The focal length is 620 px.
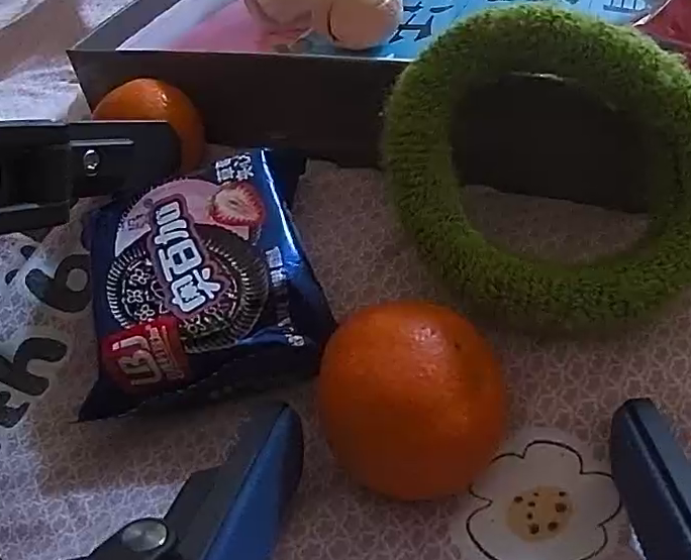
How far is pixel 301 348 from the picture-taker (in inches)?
5.32

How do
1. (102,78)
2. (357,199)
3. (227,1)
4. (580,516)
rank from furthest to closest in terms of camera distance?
(227,1) → (102,78) → (357,199) → (580,516)

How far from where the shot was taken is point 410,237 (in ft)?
0.452

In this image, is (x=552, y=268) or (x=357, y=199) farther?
(x=357, y=199)

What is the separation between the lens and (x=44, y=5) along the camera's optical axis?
0.313m

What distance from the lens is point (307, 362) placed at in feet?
0.450

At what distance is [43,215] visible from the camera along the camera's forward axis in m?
0.136

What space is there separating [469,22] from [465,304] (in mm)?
62

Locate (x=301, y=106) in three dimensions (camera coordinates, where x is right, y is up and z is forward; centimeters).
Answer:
(-1.4, 4.9, 17.4)

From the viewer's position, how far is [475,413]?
0.356 ft

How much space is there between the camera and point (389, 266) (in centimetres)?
15.4

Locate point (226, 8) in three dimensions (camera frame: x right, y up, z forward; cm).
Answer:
(-6.1, 12.8, 27.5)

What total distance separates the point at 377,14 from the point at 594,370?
0.484 ft

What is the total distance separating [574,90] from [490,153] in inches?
1.23

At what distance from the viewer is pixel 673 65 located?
0.109m

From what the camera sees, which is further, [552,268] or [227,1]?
[227,1]

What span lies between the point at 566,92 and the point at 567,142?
16 millimetres
